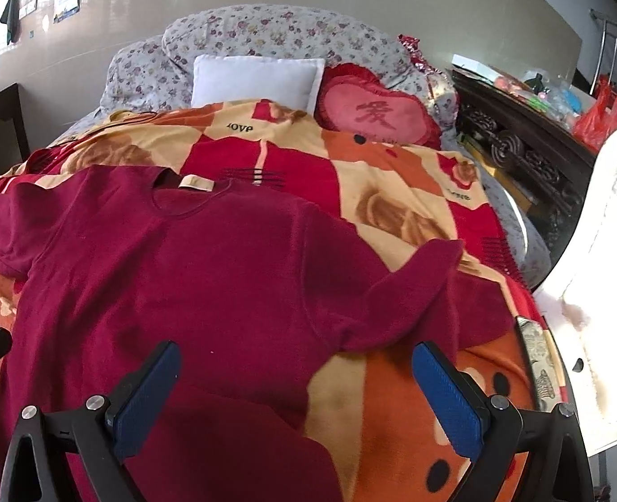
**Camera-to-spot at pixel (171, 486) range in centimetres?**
10 centimeters

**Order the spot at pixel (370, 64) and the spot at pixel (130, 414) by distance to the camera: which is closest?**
the spot at pixel (130, 414)

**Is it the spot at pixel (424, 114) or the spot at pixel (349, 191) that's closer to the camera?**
the spot at pixel (349, 191)

